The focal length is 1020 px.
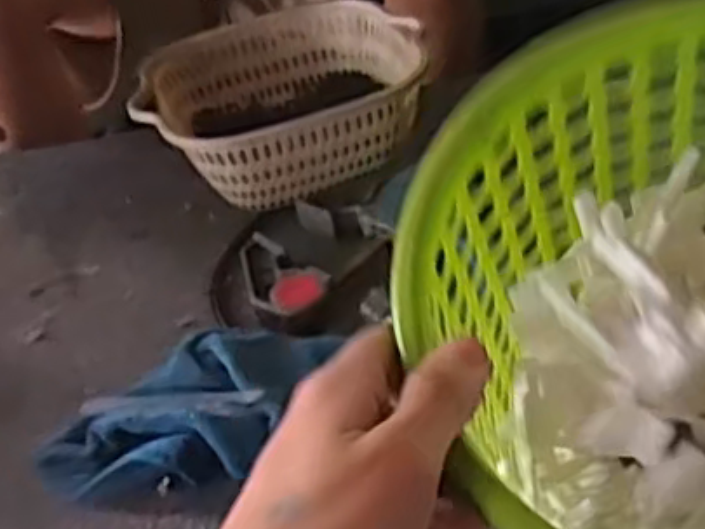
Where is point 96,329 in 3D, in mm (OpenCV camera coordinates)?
(-173, 47, 726)

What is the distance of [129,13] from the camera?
3.946 feet

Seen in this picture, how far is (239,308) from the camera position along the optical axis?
676 mm

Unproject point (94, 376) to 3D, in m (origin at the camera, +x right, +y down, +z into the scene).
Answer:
(-0.170, 0.077, 0.707)

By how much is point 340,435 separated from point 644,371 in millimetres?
94

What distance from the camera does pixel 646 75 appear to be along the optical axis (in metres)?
0.35

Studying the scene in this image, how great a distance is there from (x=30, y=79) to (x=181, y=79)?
0.22 metres

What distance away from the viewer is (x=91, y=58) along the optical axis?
3.630 feet

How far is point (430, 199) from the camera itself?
31.2 cm

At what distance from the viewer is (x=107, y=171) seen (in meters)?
0.89

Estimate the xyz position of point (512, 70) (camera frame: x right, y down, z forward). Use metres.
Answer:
(0.053, -0.062, 0.332)

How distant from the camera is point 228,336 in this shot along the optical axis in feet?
2.00

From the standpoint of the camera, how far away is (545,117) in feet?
1.14

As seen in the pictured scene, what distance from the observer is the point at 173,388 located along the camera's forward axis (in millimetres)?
595
